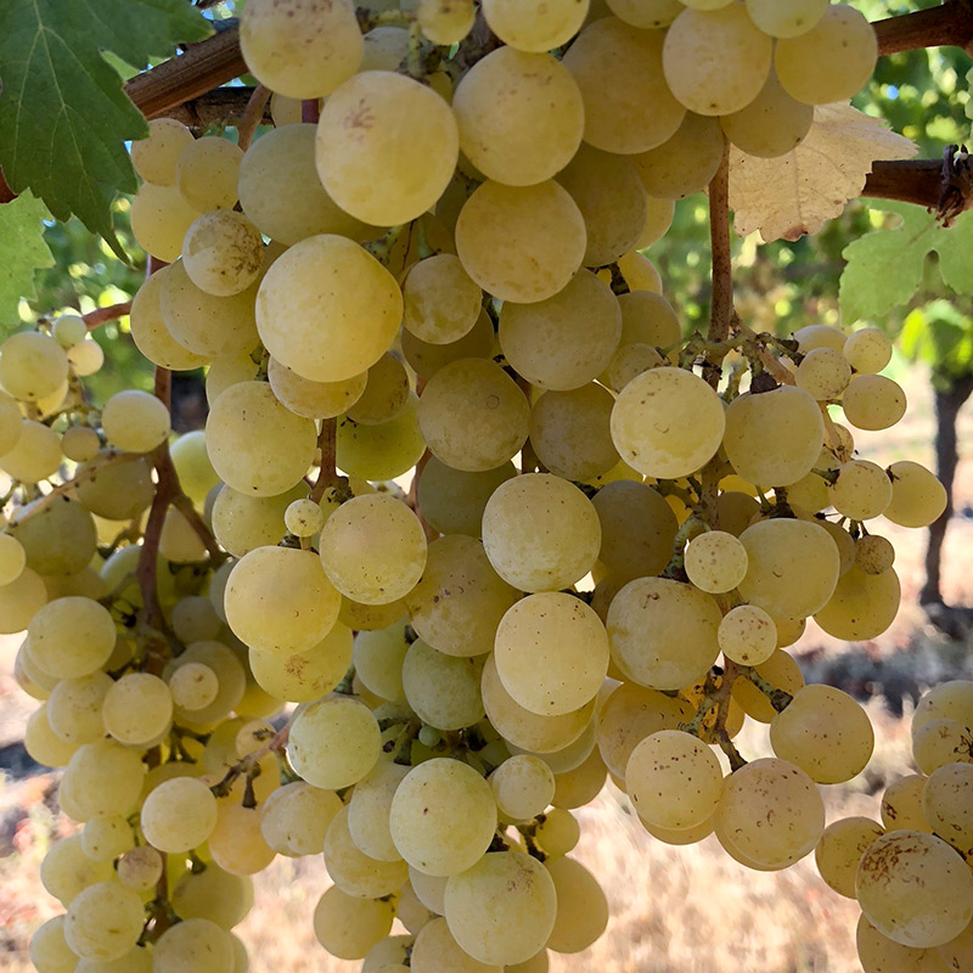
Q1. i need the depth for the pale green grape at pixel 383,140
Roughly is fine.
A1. 6 inches.

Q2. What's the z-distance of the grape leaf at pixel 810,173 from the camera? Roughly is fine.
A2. 9 inches.

